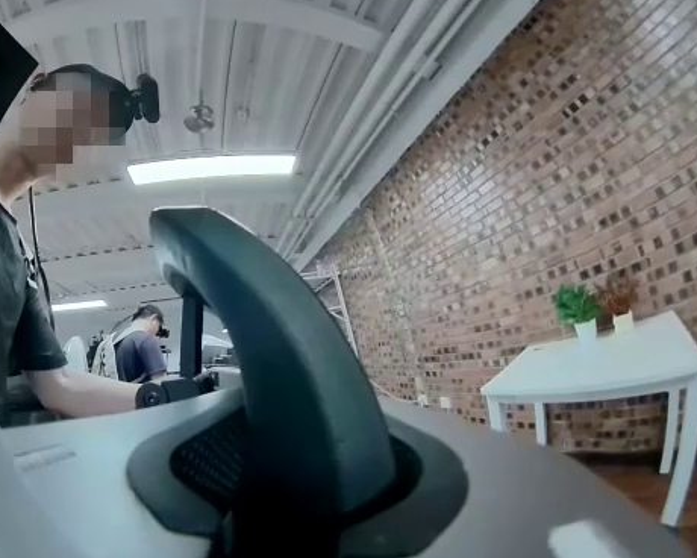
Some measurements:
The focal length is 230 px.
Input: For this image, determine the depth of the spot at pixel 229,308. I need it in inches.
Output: 2.4 in
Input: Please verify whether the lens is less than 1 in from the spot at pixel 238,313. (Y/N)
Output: N
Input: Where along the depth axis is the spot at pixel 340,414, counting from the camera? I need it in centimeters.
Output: 5.6 cm
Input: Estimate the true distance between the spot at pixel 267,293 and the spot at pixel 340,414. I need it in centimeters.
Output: 3.8 cm
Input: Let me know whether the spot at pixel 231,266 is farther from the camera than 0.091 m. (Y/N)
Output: N
